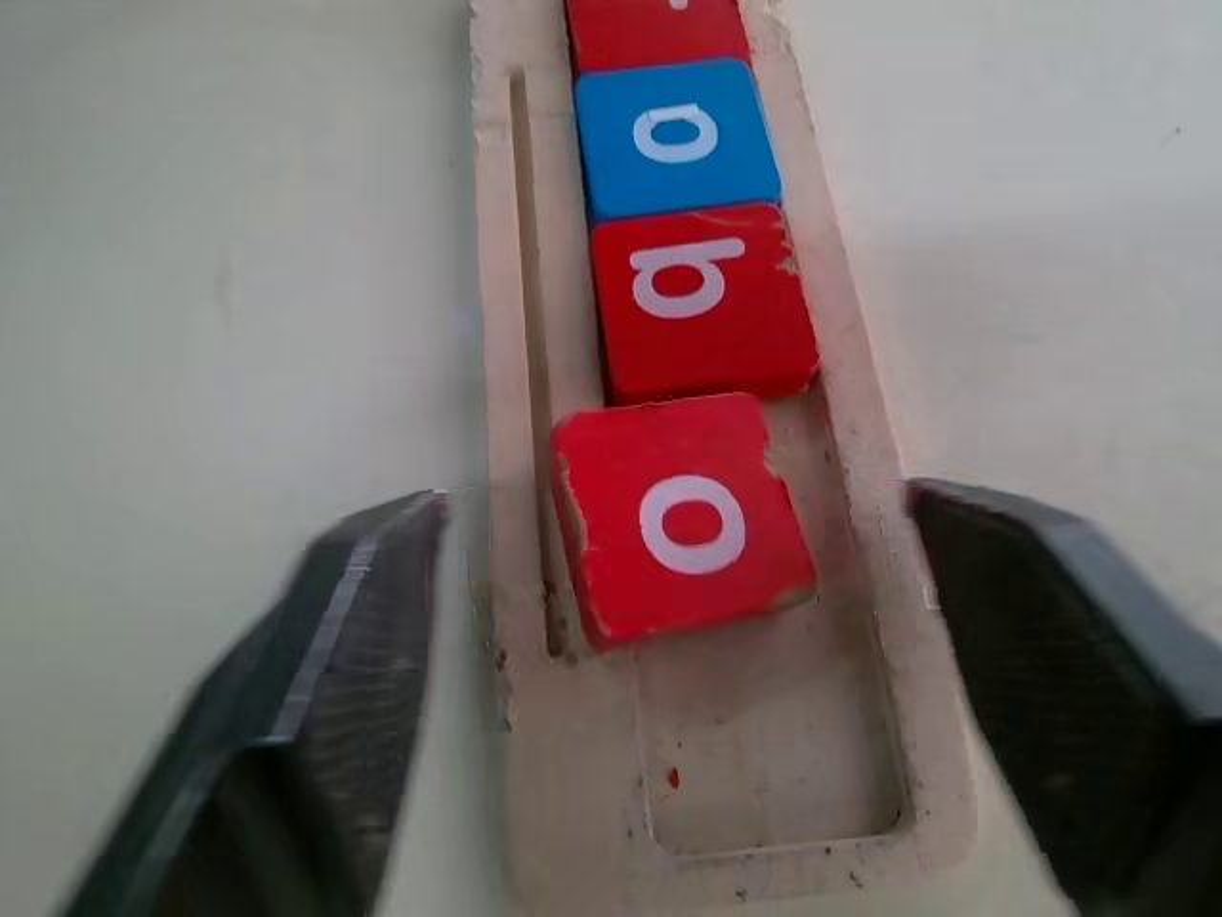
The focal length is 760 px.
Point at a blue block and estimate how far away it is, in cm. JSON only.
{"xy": [673, 134], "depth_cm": 12.5}
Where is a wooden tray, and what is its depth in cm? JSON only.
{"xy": [808, 725], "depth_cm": 10.0}
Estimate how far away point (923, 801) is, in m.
0.096
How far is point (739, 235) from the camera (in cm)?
11.7
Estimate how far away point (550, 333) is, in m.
0.120
